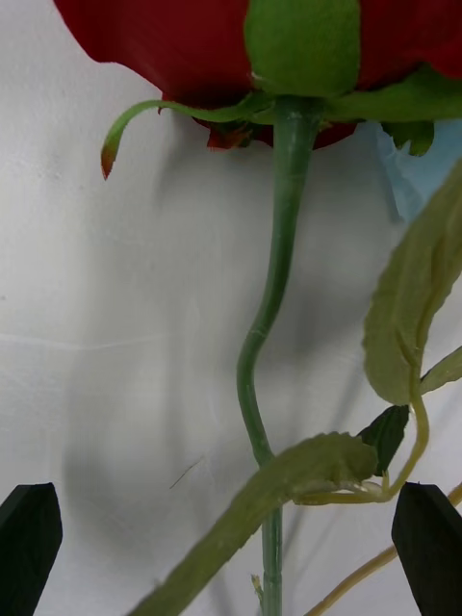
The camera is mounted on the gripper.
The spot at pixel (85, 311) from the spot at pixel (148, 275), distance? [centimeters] 2.1
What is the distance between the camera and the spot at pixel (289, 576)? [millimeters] 148
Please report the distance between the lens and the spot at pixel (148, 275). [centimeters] 11.1
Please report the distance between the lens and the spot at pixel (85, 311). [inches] 4.3
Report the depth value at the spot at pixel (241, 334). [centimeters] 12.1
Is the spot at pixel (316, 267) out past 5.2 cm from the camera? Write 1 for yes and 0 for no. 1
